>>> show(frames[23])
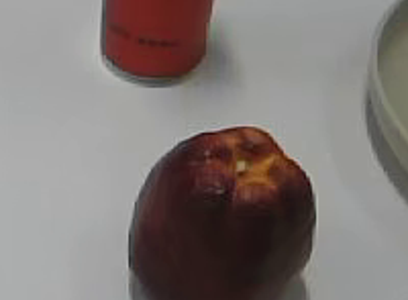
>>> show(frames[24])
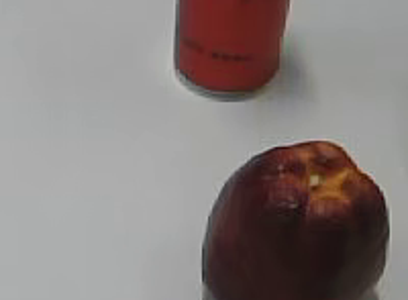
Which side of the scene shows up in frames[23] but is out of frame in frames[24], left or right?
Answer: right
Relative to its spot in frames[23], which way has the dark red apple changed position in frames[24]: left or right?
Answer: right
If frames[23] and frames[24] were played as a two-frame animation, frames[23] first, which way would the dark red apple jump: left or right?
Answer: right
